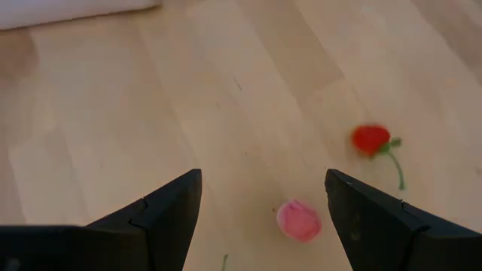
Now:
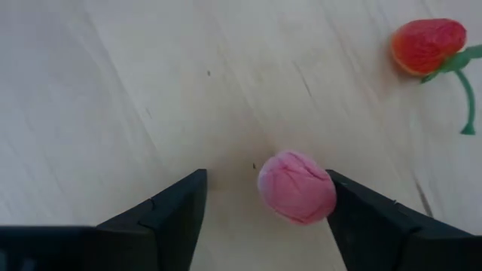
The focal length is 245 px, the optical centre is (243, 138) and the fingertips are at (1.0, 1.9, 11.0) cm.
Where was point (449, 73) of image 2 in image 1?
[385, 153]
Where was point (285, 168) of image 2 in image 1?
[291, 208]
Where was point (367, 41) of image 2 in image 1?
[338, 136]
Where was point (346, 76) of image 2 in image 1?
[327, 156]
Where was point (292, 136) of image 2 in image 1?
[295, 189]
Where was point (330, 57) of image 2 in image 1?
[317, 145]
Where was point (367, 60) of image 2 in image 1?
[339, 147]
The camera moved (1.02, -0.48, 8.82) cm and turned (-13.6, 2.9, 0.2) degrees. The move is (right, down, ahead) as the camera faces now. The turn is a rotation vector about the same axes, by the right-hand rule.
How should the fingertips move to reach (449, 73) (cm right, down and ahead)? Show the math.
In image 1: (385, 153)
Lens distortion: small
With the camera's turn undone = (385, 153) rotated by (13.6, -2.9, -0.2) degrees = (371, 94)
Parallax in x = 371 - 449 = -78 px
Pixels from centre = 371 - 243 = 128 px
Depth = (focal length * move right - pixels from centre * move ahead) / parallax = (245 * 1.02 - 128 * 8.82) / (-78) = (249.9 - 1128.96) / (-78) = -879.06 / (-78) = 11.3 cm
Right of the camera ~ 9.7 cm
Down from the camera ~ -3.0 cm
From the fingertips = (right, down, depth) - fingertips = (9.7, -3.0, 11.3) - (1.0, 1.9, 11.0) = (8.7, -4.9, 0.3) cm
If I closed now, would that point be between the fingertips? no
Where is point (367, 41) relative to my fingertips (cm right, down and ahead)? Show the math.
In image 1: (338, 136)
Lens distortion: small
With the camera's turn undone = (338, 136) rotated by (13.6, -2.9, -0.2) degrees = (327, 77)
Parallax in x = 327 - 367 = -40 px
Pixels from centre = 327 - 243 = 84 px
Depth = (focal length * move right - pixels from centre * move ahead) / parallax = (245 * 1.02 - 84 * 8.82) / (-40) = (249.9 - 740.88) / (-40) = -490.98 / (-40) = 12.3 cm
Right of the camera = (x - centre x) * depth / focal length = (367 - 243) * 12.3 / 245 = 6.2 cm
Down from the camera = (y - centre y) * depth / focal length = (41 - 138) * 12.3 / 245 = -4.9 cm
From the fingertips = (right, down, depth) - fingertips = (6.2, -4.9, 12.3) - (1.0, 1.9, 11.0) = (5.2, -6.8, 1.3) cm
If I closed now, would that point be between the fingertips? no
